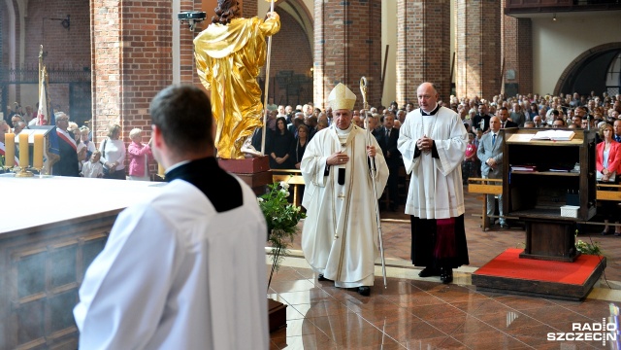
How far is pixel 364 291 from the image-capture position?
7.26m

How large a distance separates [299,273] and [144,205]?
5.71 meters

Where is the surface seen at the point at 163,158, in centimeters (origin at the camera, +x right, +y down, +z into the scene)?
(-46, -5, 262)

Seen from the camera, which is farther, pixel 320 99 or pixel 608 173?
pixel 320 99

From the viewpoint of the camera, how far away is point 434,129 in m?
7.95

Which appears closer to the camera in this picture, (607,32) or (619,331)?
(619,331)

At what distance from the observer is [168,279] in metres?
2.48

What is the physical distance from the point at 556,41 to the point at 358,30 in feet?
66.8

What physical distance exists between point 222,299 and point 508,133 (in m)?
5.71

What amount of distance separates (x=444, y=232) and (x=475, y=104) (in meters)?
15.3

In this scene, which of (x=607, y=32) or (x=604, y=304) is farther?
(x=607, y=32)

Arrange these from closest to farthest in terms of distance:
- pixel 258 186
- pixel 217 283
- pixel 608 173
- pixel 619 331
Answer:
1. pixel 217 283
2. pixel 619 331
3. pixel 258 186
4. pixel 608 173

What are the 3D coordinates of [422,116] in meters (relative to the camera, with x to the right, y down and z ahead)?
(1.08, -0.57, 8.03)

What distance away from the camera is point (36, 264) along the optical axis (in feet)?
14.9

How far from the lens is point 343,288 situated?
747cm

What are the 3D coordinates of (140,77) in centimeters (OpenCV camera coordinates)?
(-213, -122, 1040)

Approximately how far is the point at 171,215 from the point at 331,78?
14.0 meters

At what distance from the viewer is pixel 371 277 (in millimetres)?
7301

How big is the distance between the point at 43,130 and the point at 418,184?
3.47 meters

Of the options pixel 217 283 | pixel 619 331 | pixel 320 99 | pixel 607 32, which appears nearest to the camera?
pixel 217 283

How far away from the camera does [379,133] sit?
12.9m

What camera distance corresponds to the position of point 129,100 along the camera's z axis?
34.1 ft

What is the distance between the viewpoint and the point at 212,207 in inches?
103
